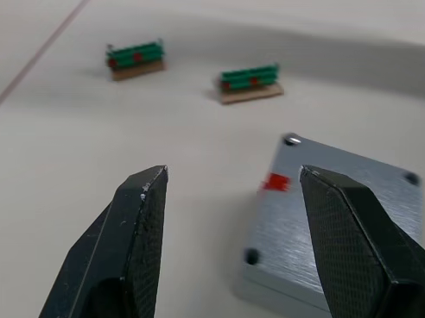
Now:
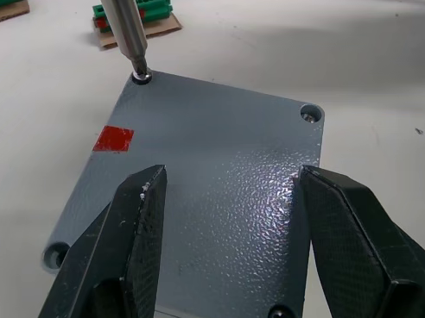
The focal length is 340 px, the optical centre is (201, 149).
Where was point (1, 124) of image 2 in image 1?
[153, 155]
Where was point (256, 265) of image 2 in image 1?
hidden
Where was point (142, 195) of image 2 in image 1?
on the gripper
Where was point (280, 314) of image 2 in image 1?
hidden
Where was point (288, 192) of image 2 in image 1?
hidden
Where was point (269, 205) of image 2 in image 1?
hidden
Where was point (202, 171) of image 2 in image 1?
hidden
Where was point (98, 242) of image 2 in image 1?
on the gripper
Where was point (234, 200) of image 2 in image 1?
hidden
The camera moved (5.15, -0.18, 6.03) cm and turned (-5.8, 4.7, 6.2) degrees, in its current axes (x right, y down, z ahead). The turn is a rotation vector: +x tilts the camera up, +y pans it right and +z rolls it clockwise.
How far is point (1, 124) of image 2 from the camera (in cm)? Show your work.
Match in image 1: (153, 155)
Lens distortion: small
With the camera's turn undone = (153, 155) rotated by (5.8, -4.7, -6.2) degrees = (123, 127)
Disparity in x = 123 − 1 = 122 px
Pixels from centre = 123 − 201 = -78 px
Depth = (focal length × move right − pixels from centre × move ahead) / disparity = (340 × 5.15 − (-78) × 6.03) / 122 = (1751 − (-470.34)) / 122 = 2221.34 / 122 = 18.2 cm
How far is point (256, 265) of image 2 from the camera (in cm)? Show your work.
Match in image 1: hidden, so can't triangulate
Depth ≈ 8.8 cm
